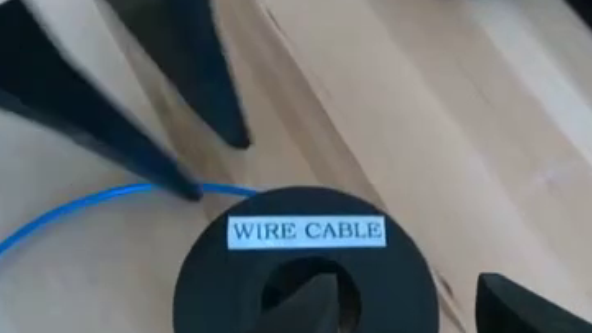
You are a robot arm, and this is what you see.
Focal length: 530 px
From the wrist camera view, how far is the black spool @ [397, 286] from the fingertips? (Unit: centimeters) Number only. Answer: 1.8
